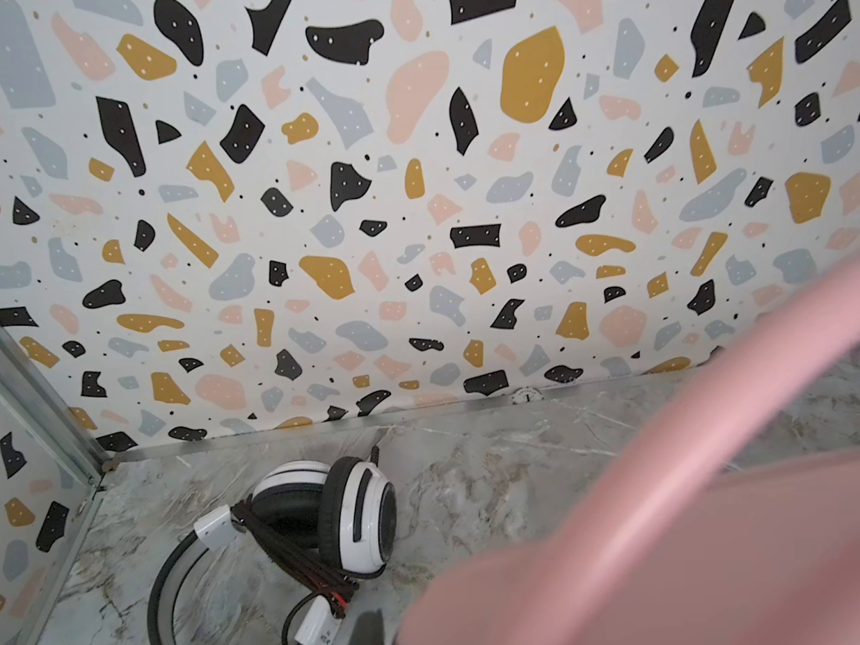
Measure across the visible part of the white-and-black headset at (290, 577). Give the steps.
Physical span ≈ 15.3 cm
Opposite edges: (206, 515), (341, 615)
Span in the image = √((341 − 206)² + (615 − 515)²) = 168 px
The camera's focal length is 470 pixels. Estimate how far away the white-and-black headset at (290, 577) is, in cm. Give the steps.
Distance from the camera = focal length × physical span / span in the image = 470 × 15.3 / 168 = 42.8 cm
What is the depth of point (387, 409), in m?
0.623
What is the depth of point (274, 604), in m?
0.442
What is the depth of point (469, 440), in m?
0.549
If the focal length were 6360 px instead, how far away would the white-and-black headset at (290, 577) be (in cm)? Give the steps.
Distance from the camera = focal length × physical span / span in the image = 6360 × 15.3 / 168 = 579.2 cm
